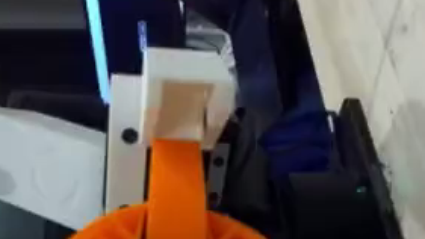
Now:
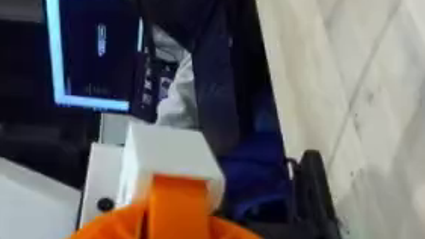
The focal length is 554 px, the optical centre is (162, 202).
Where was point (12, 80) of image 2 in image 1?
[61, 89]
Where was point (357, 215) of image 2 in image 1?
[399, 153]
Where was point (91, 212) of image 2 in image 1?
[116, 145]
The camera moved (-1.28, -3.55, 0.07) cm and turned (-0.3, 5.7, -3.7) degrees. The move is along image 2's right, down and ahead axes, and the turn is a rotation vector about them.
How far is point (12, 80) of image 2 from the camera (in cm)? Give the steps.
Match in image 1: (61, 89)
Lens distortion: small
Corrected for the turn = (61, 89) rotated by (0.3, -5.7, 3.7) degrees = (11, 75)
Parallax in y = 75 − 80 = -5 px, too small to triangulate
Depth ≈ 366.5 cm
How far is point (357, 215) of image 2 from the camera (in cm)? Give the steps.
Match in image 1: (399, 153)
Lens distortion: small
Corrected for the turn = (399, 153) rotated by (0.3, -5.7, 3.7) degrees = (339, 165)
Parallax in y = 165 − 215 = -50 px
Pixels from centre = 165 − 202 = -37 px
Depth = (focal length × move down − pixels from centre × move ahead) ÷ parallax = (554 × (-3.55) − (-37) × 0.07) ÷ (-50) = (-1966.7 − (-2.59)) ÷ (-50) = -1964.11 ÷ (-50) = 39.3 cm
